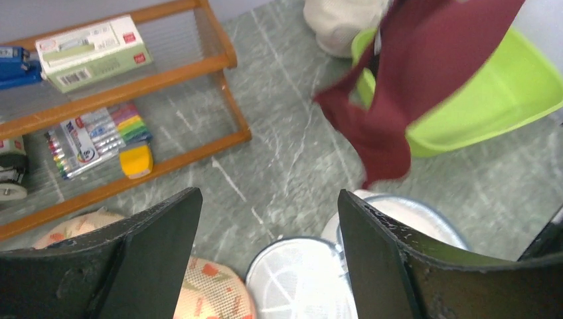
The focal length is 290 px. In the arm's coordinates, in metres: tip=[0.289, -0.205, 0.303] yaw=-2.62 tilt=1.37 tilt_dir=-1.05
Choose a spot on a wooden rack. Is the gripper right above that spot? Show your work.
Wooden rack: pixel (24, 123)
Going straight down, the gripper lands at: (267, 265)
Error right in the picture ≈ -0.276 m
Error up in the picture ≈ 0.126 m
Picture right, in the arm's axes = (cos(yaw), sin(yaw)) = (cos(-2.62), sin(-2.62)) = (-0.867, -0.498)
Picture up, in the arm's axes = (-sin(yaw), cos(yaw)) = (0.498, -0.867)
Move = error right × picture right + error up × picture up = -0.276 × (-0.867, -0.498) + 0.126 × (0.498, -0.867) = (0.302, 0.028) m
Target = tip + move = (0.289, -0.205) + (0.302, 0.028) = (0.591, -0.177) m
Length of the move = √(0.302² + 0.028²) = 0.303 m
Lined up (within 0.02 m)? 0.303 ≥ 0.02, so no
